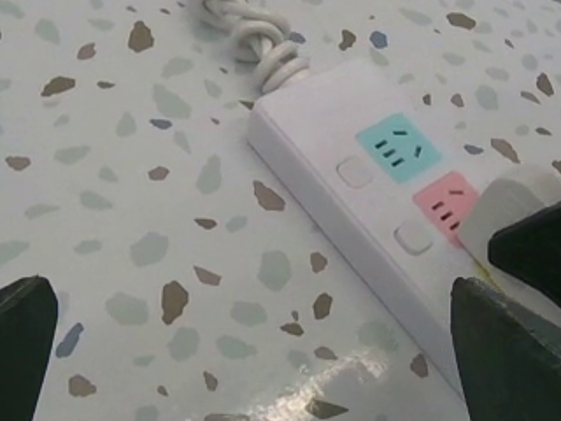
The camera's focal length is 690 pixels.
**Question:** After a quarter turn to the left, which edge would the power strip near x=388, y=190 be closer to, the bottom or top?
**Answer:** Top.

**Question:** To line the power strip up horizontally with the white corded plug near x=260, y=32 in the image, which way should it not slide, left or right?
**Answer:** Right.

